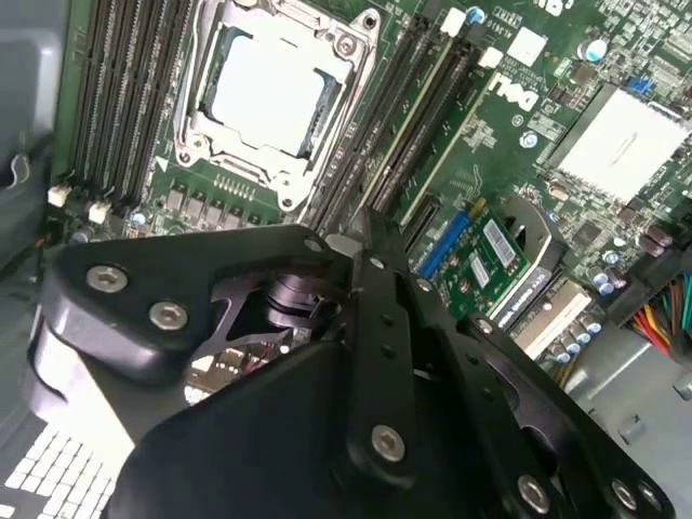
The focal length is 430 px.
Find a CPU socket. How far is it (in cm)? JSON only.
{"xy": [273, 91], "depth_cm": 19.2}
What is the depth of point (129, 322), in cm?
6.9
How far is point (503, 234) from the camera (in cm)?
18.5
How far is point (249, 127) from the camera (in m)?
0.201
